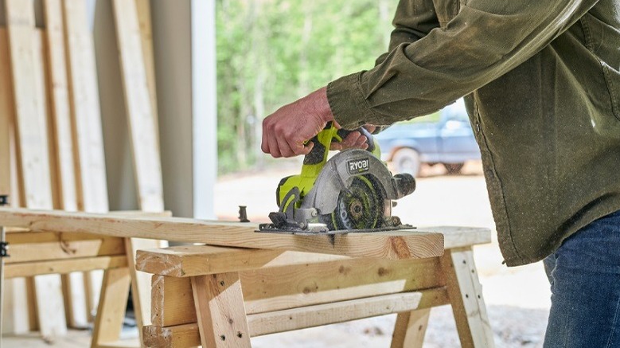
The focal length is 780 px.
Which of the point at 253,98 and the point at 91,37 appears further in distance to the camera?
the point at 253,98

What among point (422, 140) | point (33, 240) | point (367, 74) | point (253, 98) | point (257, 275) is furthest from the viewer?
point (253, 98)

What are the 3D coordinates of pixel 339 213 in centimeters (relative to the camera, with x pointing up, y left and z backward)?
(-9, -7, -176)

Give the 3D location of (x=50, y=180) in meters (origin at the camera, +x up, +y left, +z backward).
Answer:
(-0.04, 1.54, -4.59)

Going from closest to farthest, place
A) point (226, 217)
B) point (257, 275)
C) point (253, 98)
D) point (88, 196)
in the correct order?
point (257, 275) < point (88, 196) < point (226, 217) < point (253, 98)

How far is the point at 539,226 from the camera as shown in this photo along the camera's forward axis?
5.52 feet

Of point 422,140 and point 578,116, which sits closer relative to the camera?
point 578,116

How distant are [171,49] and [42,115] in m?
0.88

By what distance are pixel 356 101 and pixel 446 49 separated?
220 mm

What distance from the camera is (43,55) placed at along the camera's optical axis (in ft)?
15.2

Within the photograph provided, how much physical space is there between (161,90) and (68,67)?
1.94 ft

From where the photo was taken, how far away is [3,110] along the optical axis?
14.8ft

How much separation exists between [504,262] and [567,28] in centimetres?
54

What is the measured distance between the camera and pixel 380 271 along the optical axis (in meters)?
2.24

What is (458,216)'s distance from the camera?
9320 millimetres

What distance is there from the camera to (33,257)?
10.9 feet

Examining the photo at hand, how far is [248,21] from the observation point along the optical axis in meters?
14.9

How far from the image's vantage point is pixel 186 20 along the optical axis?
471 centimetres

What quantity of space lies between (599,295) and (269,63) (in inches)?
536

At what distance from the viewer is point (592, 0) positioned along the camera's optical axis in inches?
61.3

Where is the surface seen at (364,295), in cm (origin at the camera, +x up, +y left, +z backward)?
(-34, -15, -221)

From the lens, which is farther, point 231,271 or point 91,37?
point 91,37

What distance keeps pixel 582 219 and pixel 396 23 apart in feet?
2.84
